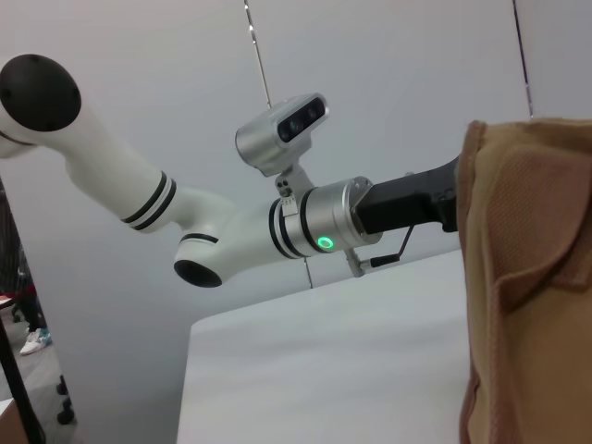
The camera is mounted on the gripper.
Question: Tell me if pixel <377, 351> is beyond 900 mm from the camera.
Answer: No

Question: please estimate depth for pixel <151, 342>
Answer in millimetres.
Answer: 857

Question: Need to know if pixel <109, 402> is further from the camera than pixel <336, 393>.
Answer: Yes

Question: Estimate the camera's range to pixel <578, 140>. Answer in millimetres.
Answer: 263

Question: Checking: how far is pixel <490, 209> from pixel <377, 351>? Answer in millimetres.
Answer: 360

